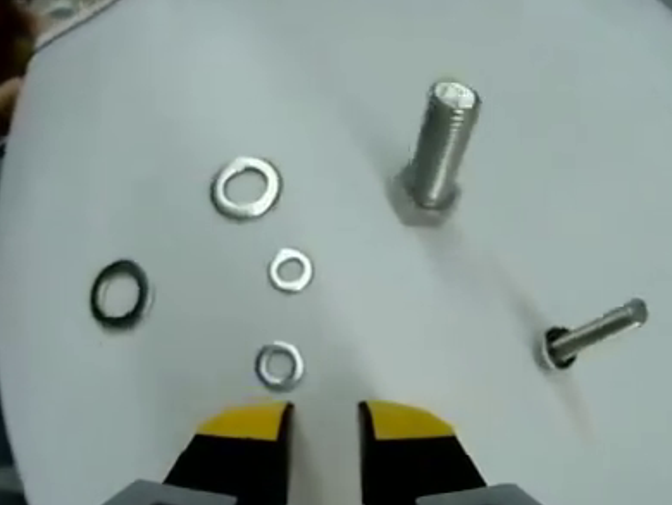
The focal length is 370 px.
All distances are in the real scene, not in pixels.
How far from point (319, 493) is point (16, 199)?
0.254m

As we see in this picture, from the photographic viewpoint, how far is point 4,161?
0.193 metres

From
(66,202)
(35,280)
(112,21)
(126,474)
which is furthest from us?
(112,21)

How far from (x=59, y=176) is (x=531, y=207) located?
281 millimetres

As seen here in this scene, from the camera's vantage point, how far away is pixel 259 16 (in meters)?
0.252

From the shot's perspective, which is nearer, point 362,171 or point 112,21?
point 362,171

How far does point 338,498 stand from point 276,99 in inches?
8.21

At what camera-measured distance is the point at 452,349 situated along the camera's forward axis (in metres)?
0.142

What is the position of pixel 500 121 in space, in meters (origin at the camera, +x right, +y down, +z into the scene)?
(0.102, -0.079, 0.198)

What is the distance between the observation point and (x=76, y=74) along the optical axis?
9.13 inches

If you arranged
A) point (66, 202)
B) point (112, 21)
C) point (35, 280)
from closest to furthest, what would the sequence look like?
point (35, 280), point (66, 202), point (112, 21)

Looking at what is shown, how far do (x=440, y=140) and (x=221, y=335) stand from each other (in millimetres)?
115

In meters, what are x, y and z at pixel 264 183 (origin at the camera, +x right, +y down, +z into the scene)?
(-0.035, -0.034, 0.177)

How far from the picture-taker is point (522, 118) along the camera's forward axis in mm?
201

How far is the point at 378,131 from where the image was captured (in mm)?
192

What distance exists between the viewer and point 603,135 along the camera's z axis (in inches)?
7.84

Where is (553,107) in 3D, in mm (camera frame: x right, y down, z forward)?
(153, -99, 208)

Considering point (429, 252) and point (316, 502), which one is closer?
point (316, 502)

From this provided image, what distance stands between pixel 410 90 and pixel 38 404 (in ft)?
0.898

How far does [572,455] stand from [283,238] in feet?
0.552

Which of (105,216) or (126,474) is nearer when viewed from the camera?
(126,474)

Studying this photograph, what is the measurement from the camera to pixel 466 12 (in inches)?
10.27

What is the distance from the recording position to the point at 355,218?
168 millimetres
